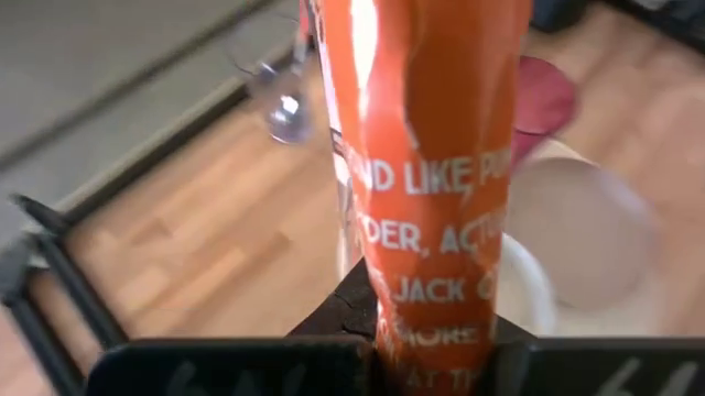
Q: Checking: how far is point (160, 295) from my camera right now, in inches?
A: 16 inches
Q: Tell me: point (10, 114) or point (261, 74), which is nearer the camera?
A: point (261, 74)
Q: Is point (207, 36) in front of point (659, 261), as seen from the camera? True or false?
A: false
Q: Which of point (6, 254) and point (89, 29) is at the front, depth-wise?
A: point (6, 254)
